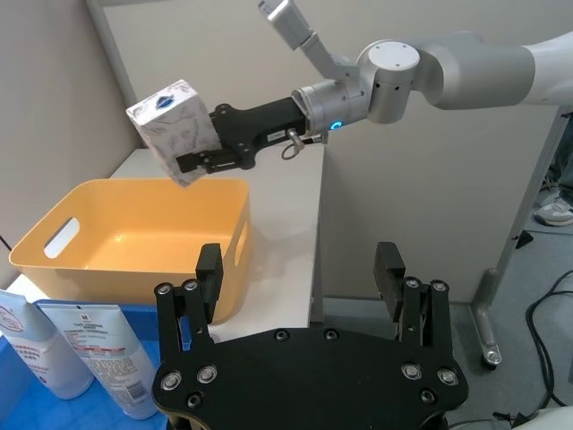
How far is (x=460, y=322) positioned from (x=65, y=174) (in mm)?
1180

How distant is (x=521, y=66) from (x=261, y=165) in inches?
19.62

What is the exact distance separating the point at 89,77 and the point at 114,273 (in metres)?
0.482

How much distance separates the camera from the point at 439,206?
0.906 m

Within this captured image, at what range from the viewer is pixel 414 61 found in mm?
389

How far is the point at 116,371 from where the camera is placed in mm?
313

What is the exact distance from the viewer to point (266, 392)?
0.105m

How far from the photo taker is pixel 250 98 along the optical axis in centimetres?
76.0

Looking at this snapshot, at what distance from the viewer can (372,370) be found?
0.111 metres

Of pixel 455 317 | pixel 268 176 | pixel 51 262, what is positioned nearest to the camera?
pixel 51 262

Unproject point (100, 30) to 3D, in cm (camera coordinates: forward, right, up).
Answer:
(68.5, -36.3, 36.3)

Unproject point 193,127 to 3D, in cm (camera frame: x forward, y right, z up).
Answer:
(34.7, -9.1, 8.7)

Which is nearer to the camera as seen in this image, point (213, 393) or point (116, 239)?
point (213, 393)

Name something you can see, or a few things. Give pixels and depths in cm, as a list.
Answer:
- pack (172, 127): 33.4 cm

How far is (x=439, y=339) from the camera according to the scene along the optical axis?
0.134 metres

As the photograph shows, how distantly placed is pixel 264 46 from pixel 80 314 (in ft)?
1.937

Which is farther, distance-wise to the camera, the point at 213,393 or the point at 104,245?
the point at 104,245

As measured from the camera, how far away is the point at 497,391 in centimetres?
96.6
